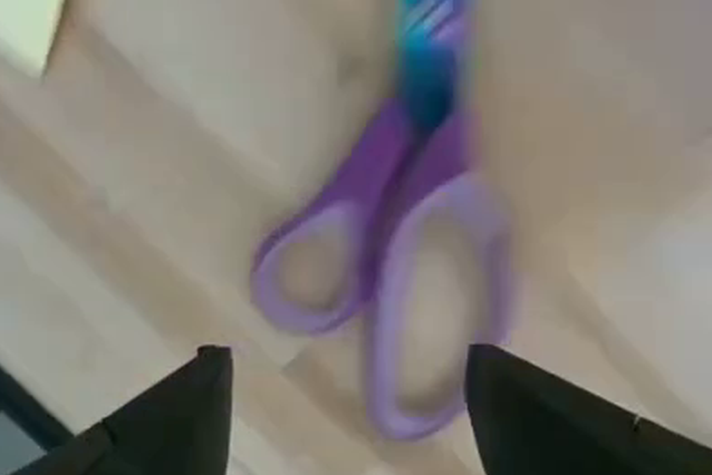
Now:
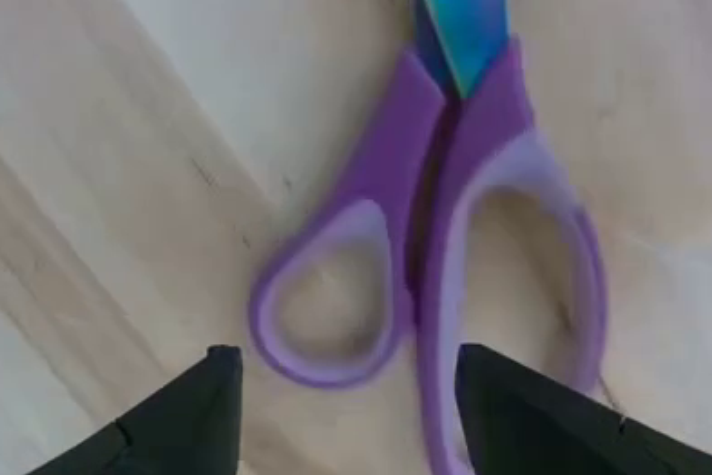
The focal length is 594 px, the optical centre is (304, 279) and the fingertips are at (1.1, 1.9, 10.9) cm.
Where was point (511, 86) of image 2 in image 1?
[454, 140]
